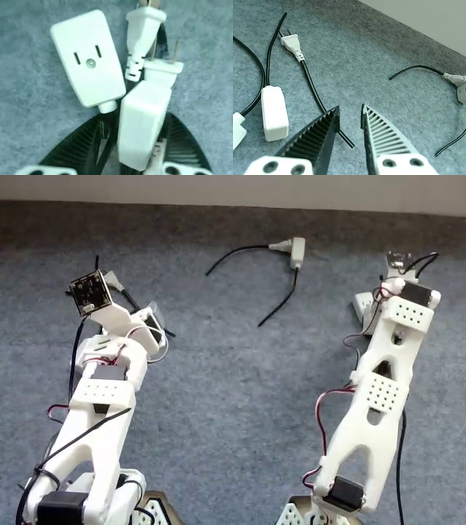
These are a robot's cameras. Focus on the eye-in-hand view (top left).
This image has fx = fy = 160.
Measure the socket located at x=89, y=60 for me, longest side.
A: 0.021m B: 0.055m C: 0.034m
B
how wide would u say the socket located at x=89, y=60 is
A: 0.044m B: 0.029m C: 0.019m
B
